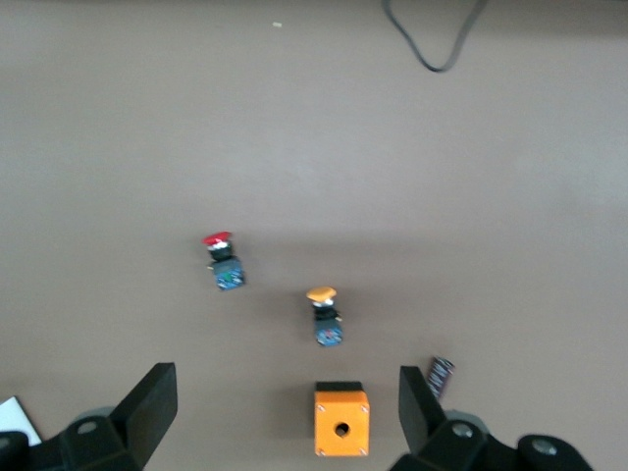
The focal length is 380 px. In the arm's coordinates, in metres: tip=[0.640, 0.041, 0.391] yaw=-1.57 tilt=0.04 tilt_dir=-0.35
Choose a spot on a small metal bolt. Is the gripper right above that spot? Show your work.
Small metal bolt: at (542, 445)
Where the gripper would land: (302, 257)
Offset right in the image ~ 0.067 m
Offset up in the image ~ 0.011 m (measured in the arm's xy plane; from this camera angle, the point appears below the landing spot)
Image right, in the arm's axes = (cos(yaw), sin(yaw)) = (cos(-1.57), sin(-1.57)) = (0.001, -1.000)
Image up, in the arm's axes = (-sin(yaw), cos(yaw)) = (1.000, 0.001)
Move = offset right * image right + offset up * image up = 0.067 * (0.001, -1.000) + 0.011 * (1.000, 0.001) = (0.011, -0.067) m
Goal = tip + move = (0.640, 0.041) + (0.011, -0.067) = (0.651, -0.026) m
Distance to move = sqrt(0.011**2 + (-0.067)**2) = 0.068 m
Lined up (within 0.02 m)? 0.068 >= 0.02, so no
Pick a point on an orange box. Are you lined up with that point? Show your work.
Orange box: at (340, 401)
Where the gripper would land: (302, 257)
Offset right in the image ~ 0.051 m
Offset up in the image ~ -0.196 m
Image right, in the arm's axes = (cos(yaw), sin(yaw)) = (cos(-1.57), sin(-1.57)) = (0.001, -1.000)
Image up, in the arm's axes = (-sin(yaw), cos(yaw)) = (1.000, 0.001)
Move = offset right * image right + offset up * image up = 0.051 * (0.001, -1.000) + (-0.196) * (1.000, 0.001) = (-0.196, -0.051) m
Goal = tip + move = (0.640, 0.041) + (-0.196, -0.051) = (0.444, -0.010) m
Distance to move = sqrt((-0.196)**2 + (-0.051)**2) = 0.203 m
Lined up (within 0.02 m)? 0.203 >= 0.02, so no
